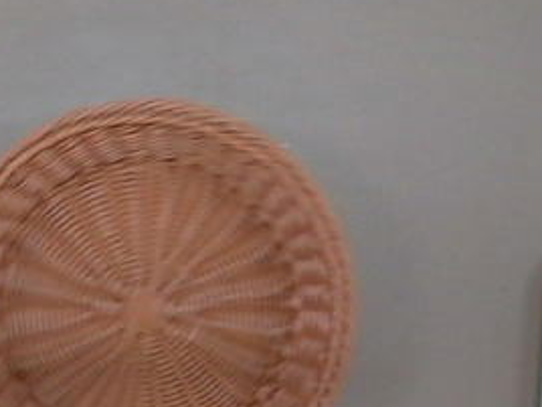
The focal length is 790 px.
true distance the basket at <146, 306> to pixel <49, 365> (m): 0.086
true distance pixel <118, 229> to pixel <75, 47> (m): 0.136
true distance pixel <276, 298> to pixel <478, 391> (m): 0.182
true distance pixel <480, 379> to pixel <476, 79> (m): 0.228
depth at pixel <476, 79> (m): 0.632
